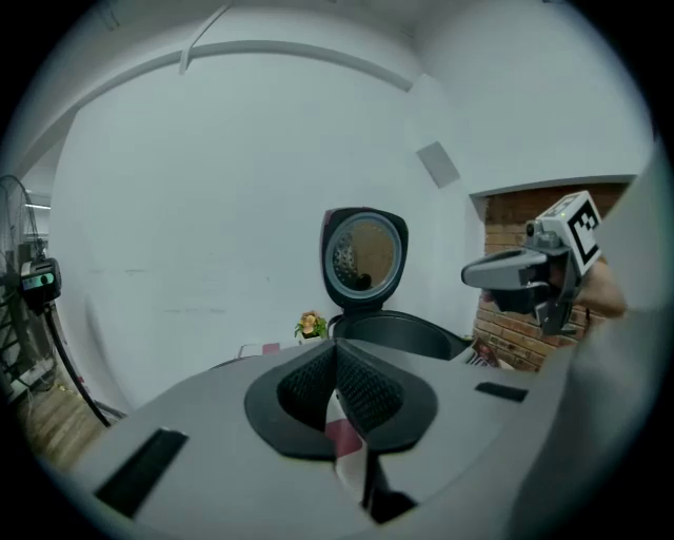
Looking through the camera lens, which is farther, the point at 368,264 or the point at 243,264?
the point at 243,264

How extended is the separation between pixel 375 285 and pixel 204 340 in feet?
2.117

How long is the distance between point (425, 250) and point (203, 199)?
0.963 m

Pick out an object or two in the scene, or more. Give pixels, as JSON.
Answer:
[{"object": "cooker", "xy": [400, 333]}]

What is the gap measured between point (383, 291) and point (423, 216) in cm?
50.9

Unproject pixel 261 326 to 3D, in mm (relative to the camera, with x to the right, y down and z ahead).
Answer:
(-267, 222, 531)

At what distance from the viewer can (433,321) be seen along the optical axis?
79.1cm

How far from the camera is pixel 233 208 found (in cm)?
45.9

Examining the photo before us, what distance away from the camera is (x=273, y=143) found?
0.465 m

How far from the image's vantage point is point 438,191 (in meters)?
0.726

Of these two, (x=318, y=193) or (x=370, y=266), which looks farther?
(x=318, y=193)

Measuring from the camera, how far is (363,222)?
15.29 inches

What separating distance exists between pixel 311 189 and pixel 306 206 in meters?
0.065

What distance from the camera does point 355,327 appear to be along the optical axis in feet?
1.233

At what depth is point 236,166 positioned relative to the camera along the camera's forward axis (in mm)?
438

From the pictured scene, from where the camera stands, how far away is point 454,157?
554 mm

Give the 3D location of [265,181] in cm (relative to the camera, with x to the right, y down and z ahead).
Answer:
(-23.4, -28.7, 48.1)

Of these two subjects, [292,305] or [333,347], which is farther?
[292,305]
